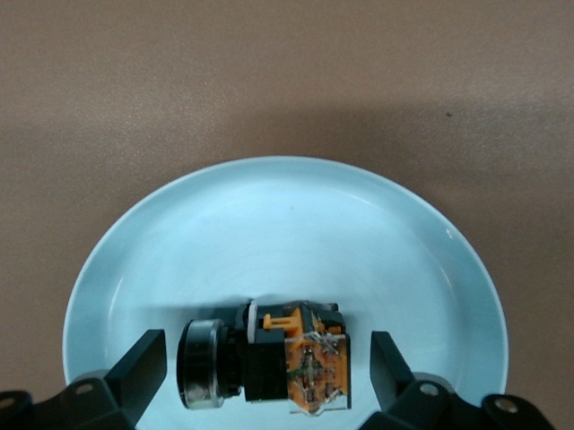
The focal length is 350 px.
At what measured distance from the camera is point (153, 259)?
0.15 meters

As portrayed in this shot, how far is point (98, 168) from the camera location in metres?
0.15

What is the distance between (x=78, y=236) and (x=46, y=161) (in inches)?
1.37

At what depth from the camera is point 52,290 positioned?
16.2 centimetres

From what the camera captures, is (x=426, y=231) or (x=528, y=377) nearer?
(x=426, y=231)

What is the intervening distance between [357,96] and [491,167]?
0.210ft

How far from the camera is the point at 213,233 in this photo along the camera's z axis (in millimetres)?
148

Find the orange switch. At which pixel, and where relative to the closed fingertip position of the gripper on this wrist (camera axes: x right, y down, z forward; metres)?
(268, 354), offset (0.002, -0.010, -0.032)

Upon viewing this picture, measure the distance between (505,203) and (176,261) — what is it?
0.474 ft

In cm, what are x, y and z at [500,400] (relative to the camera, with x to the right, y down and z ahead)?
(6.0, 5.2, 9.8)

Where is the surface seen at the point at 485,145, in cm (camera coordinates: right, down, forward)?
(8.1, -3.0, 14.3)

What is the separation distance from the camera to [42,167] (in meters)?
0.15

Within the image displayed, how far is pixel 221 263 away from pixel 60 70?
103 mm

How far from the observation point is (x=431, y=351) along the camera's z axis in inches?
6.20

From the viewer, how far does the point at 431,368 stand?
15.9 centimetres

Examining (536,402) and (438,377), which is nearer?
(438,377)

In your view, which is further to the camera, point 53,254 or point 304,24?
point 53,254

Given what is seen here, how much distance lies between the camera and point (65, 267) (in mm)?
159
